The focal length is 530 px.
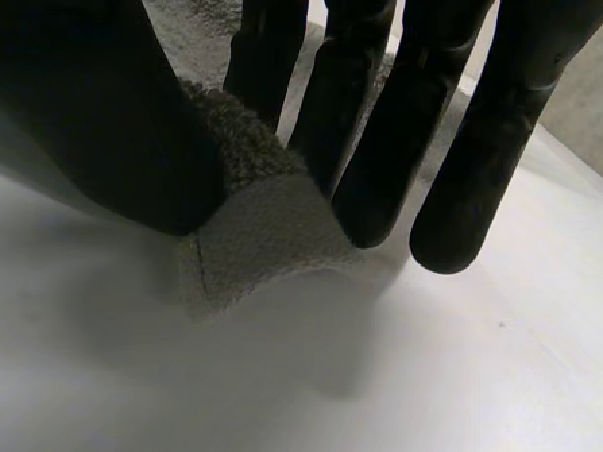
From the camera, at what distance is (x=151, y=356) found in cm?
9.5

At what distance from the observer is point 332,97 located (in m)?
0.14

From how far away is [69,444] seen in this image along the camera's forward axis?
75 millimetres

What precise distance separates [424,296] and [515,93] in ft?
0.21

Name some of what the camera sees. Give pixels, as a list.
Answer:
- towel (254, 228)

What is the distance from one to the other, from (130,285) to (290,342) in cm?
3.6

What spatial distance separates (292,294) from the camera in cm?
12.8

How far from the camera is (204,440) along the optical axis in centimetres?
8.7

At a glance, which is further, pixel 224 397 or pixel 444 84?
pixel 444 84

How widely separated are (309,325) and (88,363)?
0.169 feet

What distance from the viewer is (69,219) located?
0.370 ft

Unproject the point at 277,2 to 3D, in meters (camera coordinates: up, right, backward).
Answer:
(0.058, -0.006, -0.142)

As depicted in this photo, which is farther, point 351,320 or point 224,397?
point 351,320

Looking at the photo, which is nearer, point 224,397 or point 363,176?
point 224,397

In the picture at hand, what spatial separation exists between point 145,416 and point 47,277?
33mm

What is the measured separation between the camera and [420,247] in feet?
0.39

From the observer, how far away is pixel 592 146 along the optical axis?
2.559 feet

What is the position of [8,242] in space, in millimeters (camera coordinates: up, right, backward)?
(-3, -56, -99)
